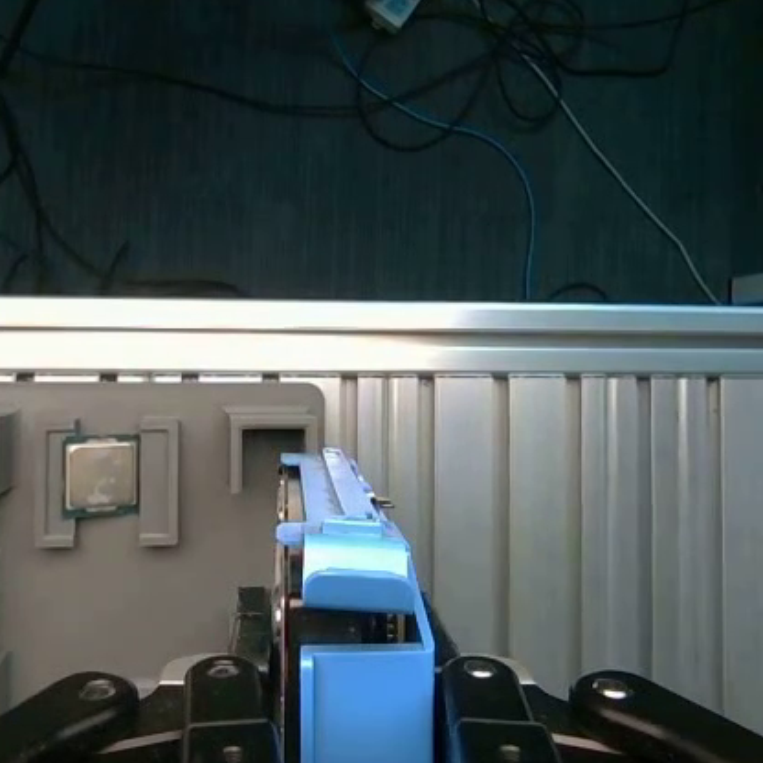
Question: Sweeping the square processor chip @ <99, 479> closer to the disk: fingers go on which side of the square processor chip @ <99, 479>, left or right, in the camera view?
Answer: left

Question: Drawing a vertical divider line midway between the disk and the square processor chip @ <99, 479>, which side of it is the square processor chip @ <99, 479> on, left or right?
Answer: left

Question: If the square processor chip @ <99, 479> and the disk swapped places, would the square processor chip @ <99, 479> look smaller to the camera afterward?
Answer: no

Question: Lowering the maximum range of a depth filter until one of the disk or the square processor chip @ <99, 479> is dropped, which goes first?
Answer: the square processor chip

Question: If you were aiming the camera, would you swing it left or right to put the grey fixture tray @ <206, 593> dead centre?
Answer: left

